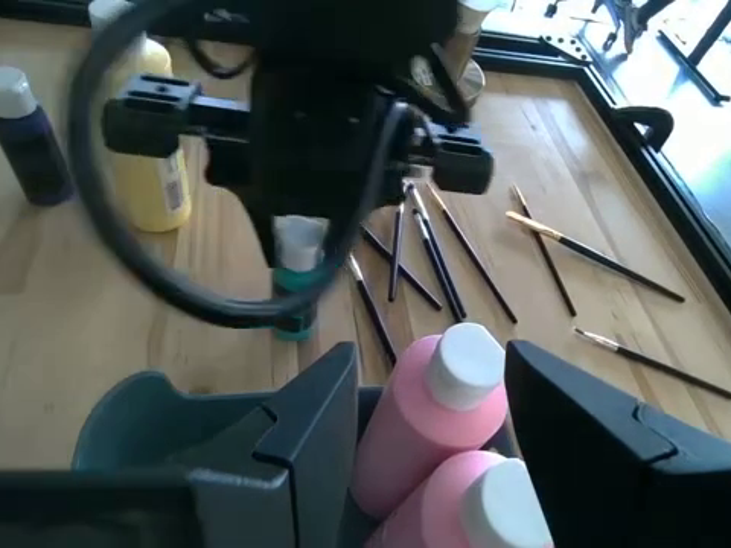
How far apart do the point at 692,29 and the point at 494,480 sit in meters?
3.84

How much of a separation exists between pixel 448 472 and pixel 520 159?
43.7 centimetres

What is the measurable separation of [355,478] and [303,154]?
0.19 m

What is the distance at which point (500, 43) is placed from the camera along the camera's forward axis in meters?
0.67

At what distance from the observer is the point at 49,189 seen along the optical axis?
38.4 centimetres

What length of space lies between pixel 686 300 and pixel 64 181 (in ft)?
1.79

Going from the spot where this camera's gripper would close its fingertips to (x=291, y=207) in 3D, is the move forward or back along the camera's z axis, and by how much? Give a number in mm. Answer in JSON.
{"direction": "forward", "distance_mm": 82}

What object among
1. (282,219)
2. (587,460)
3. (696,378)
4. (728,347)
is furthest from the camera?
(728,347)

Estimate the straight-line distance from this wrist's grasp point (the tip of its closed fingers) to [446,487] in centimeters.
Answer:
8.5

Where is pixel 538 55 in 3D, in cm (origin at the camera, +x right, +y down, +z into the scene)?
(23.8, -30.0, 66.1)

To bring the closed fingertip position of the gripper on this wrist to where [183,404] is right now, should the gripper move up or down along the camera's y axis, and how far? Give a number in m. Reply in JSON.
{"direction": "down", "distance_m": 0.050}

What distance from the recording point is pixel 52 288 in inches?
13.87

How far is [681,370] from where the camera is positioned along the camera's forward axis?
0.40 metres

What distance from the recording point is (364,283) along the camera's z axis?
0.39 metres

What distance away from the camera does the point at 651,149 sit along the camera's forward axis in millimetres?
569

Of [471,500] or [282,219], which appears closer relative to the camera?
[471,500]

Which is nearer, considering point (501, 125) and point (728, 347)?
point (728, 347)

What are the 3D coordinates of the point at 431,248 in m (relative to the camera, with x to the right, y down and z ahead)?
(0.058, -0.022, 0.429)

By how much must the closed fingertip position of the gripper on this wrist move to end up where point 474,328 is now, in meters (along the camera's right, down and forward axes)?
(0.025, 0.002, 0.077)

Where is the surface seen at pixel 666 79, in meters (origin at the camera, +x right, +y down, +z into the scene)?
(1.679, -1.085, 2.638)

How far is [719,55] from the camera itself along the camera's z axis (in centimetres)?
289.6

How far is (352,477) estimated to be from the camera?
288mm

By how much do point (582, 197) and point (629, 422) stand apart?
501mm

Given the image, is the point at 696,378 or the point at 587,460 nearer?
the point at 587,460

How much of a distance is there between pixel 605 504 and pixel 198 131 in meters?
0.23

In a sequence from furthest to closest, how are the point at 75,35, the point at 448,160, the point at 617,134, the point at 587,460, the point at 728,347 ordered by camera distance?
the point at 617,134, the point at 75,35, the point at 728,347, the point at 448,160, the point at 587,460

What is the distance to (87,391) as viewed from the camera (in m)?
0.31
